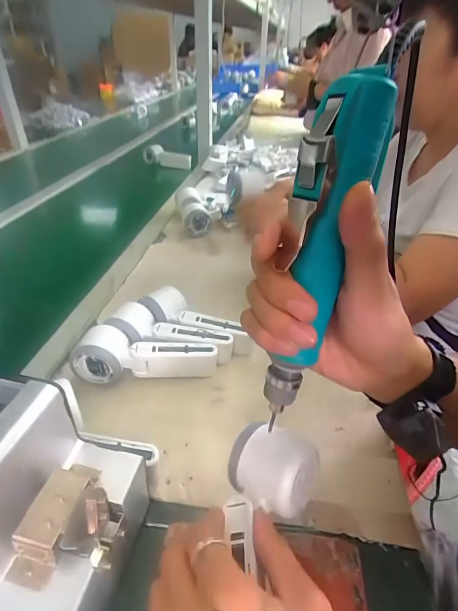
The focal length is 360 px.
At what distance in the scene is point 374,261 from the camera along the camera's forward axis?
18.7cm

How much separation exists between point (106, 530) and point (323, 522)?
0.613 feet

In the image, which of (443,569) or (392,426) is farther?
(443,569)

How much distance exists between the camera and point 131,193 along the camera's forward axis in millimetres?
1245

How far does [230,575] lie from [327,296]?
0.514 ft

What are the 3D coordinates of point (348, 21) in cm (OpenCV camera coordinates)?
(42.6, -101.4, 127.8)

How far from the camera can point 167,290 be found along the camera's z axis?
1.652 ft

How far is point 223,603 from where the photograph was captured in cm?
16.8

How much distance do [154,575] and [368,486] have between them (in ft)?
0.683

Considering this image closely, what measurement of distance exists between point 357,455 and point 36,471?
0.297 meters

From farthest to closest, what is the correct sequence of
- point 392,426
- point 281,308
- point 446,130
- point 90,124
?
point 90,124
point 446,130
point 392,426
point 281,308

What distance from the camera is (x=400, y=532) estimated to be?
1.035 ft

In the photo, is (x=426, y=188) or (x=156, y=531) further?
(x=426, y=188)

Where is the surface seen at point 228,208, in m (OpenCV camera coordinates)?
(-0.001, -0.216, 0.798)

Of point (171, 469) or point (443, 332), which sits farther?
point (443, 332)

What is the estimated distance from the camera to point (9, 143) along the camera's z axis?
1.285 metres

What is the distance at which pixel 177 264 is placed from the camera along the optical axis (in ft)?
2.205

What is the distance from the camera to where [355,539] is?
31.0cm

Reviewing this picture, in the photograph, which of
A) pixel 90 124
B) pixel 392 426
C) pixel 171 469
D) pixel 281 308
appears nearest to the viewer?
pixel 281 308

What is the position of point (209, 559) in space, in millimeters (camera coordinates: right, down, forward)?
(-10, 134, 189)

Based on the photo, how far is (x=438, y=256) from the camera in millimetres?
482

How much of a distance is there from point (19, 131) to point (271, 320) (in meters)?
1.437

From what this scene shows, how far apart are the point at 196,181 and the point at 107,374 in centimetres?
90.2
